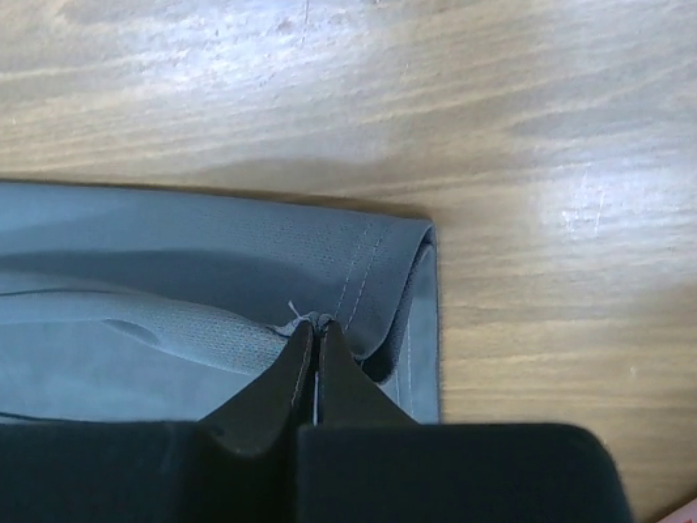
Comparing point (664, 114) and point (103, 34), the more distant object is point (103, 34).
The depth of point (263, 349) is 7.7in.
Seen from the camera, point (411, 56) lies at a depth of 6.8in.
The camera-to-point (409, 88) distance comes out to 7.0in.
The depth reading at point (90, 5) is 7.5in.
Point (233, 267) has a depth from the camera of 8.6in.
